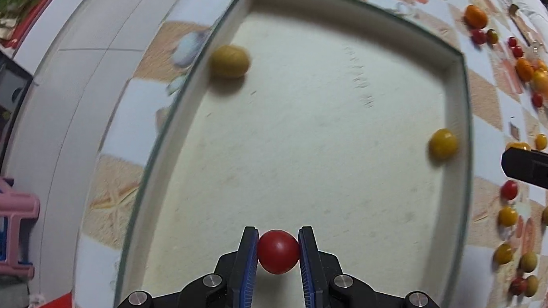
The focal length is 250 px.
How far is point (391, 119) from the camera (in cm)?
17.7
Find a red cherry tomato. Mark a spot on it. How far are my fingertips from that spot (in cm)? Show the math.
Where the fingertips would meet: pixel (278, 234), depth ≈ 13.1 cm
Red cherry tomato: pixel (277, 251), depth ≈ 10.9 cm
Ahead = object depth − fingertip depth = 10.9 − 13.1 = -2.2 cm
Right of the fingertips ≈ 0.0 cm
Down from the fingertips ≈ 0.3 cm
Total distance = √(ahead² + right² + down²) = √((-2.2)² + 0.0² + 0.3²) = 2.2 cm
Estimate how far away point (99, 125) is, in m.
0.732
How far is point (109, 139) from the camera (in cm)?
15.8
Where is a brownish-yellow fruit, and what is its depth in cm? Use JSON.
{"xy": [228, 61], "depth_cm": 15.4}
